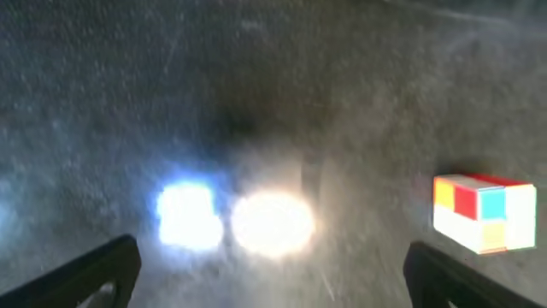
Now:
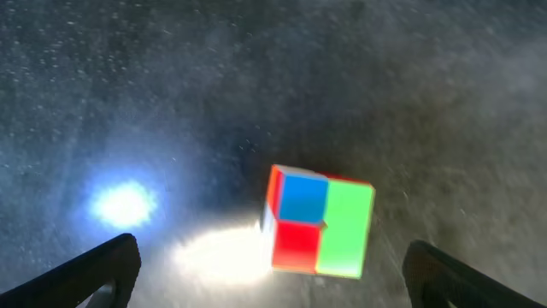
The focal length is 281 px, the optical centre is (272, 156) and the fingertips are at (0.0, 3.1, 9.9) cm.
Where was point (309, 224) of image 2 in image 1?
[498, 220]
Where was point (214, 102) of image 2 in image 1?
[388, 144]
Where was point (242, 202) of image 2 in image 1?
[418, 211]
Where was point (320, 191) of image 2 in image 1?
[501, 196]
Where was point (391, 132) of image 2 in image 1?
[511, 133]
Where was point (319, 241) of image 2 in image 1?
[505, 230]
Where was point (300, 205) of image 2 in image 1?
[491, 209]
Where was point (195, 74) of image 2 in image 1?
[371, 128]
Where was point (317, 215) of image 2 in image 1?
[502, 212]
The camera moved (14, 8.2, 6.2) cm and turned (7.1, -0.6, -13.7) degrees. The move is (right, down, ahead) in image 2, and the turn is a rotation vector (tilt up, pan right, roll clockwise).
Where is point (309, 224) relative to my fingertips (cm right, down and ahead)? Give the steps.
In image 1: (498, 220)
Lens distortion: small
Corrected for the turn = (498, 220) rotated by (-7.1, 0.6, 13.7) degrees = (487, 314)
Parallax in x = 487 - 309 = 178 px
Pixels from centre = 487 - 272 = 215 px
Depth = (focal length * move right - pixels from centre * move ahead) / parallax = (281 * 14 - 215 * 6.2) / 178 = (3934 - 1333) / 178 = 2601 / 178 = 14.6 cm
Right of the camera = (x - centre x) * depth / focal length = (309 - 272) * 14.6 / 281 = 1.9 cm
Down from the camera = (y - centre y) * depth / focal length = (224 - 156) * 14.6 / 281 = 3.5 cm
From the fingertips = (right, down, depth) - fingertips = (1.9, 3.5, 14.6) - (0.0, 3.1, 9.9) = (1.9, 0.4, 4.7) cm
Between the fingers? no
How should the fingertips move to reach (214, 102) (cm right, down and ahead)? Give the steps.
In image 1: (388, 144)
Lens distortion: small
Corrected for the turn = (388, 144) rotated by (-7.1, 0.6, 13.7) degrees = (388, 207)
Parallax in x = 388 - 214 = 174 px
Pixels from centre = 388 - 272 = 116 px
Depth = (focal length * move right - pixels from centre * move ahead) / parallax = (281 * 14 - 116 * 6.2) / 174 = (3934 - 719.2) / 174 = 3214.8 / 174 = 18.5 cm
Right of the camera = (x - centre x) * depth / focal length = (214 - 272) * 18.5 / 281 = -3.8 cm
Down from the camera = (y - centre y) * depth / focal length = (102 - 156) * 18.5 / 281 = -3.6 cm
From the fingertips = (right, down, depth) - fingertips = (-3.8, -3.6, 18.5) - (0.0, 3.1, 9.9) = (-3.8, -6.7, 8.6) cm
Between the fingers? no
